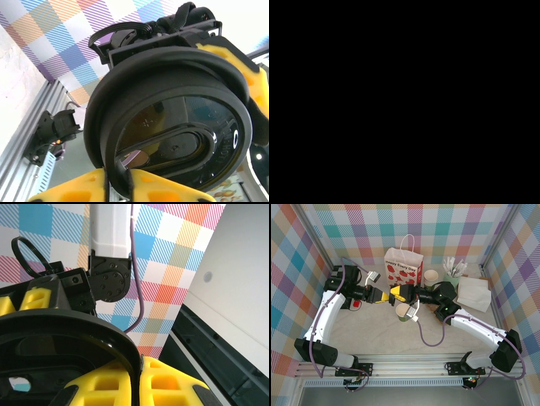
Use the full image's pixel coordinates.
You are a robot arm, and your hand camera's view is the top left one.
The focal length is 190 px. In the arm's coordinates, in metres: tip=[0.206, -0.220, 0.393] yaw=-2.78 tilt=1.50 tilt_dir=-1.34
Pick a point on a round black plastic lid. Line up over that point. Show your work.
Round black plastic lid: pixel (174, 132)
Where the gripper would land: (119, 179)
Error right in the image ≈ -0.007 m, ignoring height (the point only appears right of the landing spot because of the viewpoint)
Error up in the image ≈ 0.010 m
Image right, in the arm's axes = (cos(yaw), sin(yaw)) = (cos(-2.78), sin(-2.78)) = (-0.935, -0.354)
Image up, in the arm's axes = (-sin(yaw), cos(yaw)) = (0.354, -0.935)
Move = error right * image right + error up * image up = -0.007 * (-0.935, -0.354) + 0.010 * (0.354, -0.935) = (0.010, -0.007) m
New position = tip + move = (0.206, -0.220) + (0.010, -0.007) = (0.216, -0.227) m
Distance to move = sqrt(0.010^2 + (-0.007)^2) = 0.012 m
Lined up already (within 0.02 m)? 0.012 < 0.02, so yes
